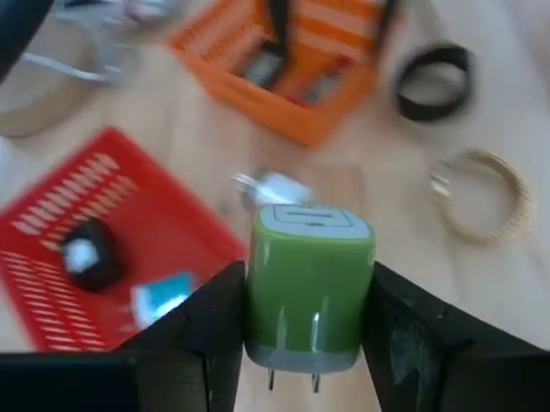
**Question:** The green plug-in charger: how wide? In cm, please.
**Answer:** 2.7 centimeters wide.

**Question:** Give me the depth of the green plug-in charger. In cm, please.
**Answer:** About 8.3 centimeters.

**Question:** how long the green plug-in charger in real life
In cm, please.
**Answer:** Looks like 4.1 centimeters.

